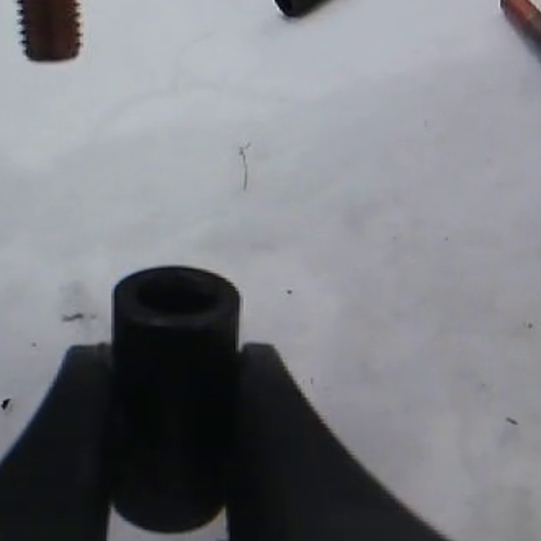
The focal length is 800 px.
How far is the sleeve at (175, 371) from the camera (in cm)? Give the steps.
Actual size: about 3.6 cm
Edge pixels: (175, 267), (175, 532)
Size in pixels = 532 - 267 = 265 px
Distance = focal length * actual size / size in pixels = 800 * 3.6 / 265 = 10.9 cm
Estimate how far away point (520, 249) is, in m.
0.24
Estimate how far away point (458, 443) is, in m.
0.20
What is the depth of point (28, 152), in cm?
37.4
